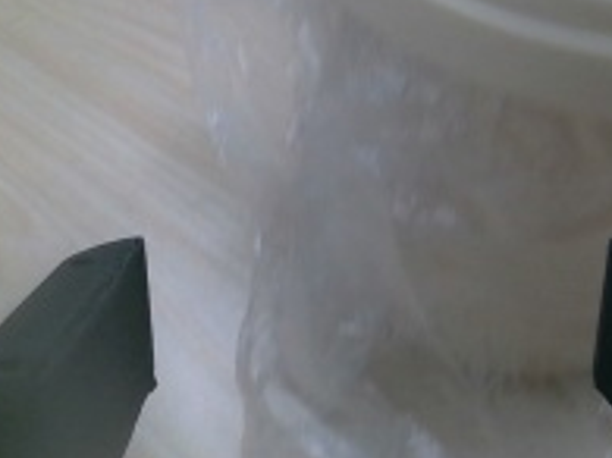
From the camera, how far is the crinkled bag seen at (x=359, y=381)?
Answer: 19.7 cm
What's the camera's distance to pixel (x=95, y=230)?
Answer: 26.0 cm
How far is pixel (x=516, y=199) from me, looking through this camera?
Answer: 13.4 cm
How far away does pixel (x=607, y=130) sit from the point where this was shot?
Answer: 11.8 cm
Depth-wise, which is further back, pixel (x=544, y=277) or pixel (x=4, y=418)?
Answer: pixel (x=544, y=277)
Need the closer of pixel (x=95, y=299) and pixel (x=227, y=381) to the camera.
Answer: pixel (x=95, y=299)
